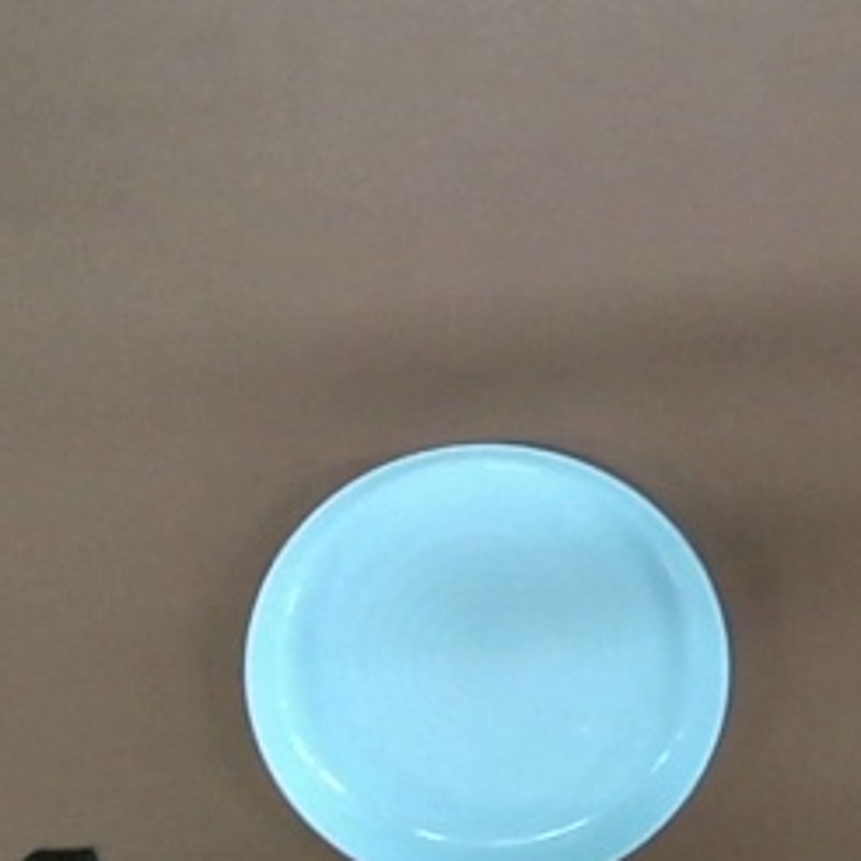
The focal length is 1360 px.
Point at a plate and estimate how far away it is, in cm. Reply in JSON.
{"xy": [491, 631], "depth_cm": 52.5}
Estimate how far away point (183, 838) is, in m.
0.539
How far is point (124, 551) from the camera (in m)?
0.517
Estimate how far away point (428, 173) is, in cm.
49.6
